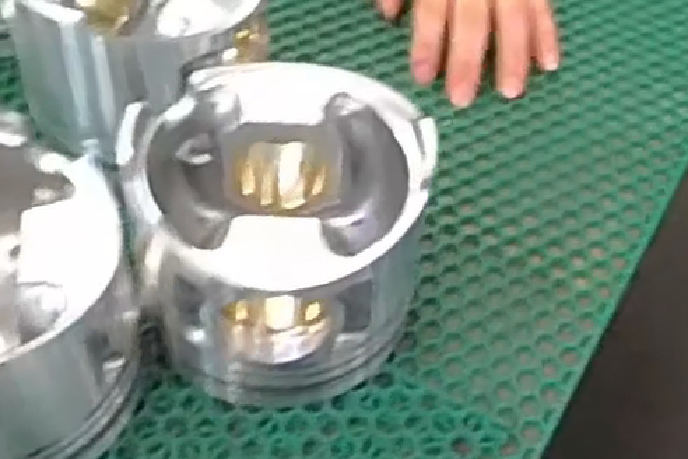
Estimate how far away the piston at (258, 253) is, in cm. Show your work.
Opposite edges: (277, 61), (277, 406)
Actual size ≈ 14.0 cm
Apparent size = 406 − 61 = 345 px
Focal length ≈ 1050 px
Depth = focal length × actual size ÷ apparent size = 1050 × 14.0 ÷ 345 = 42.6 cm
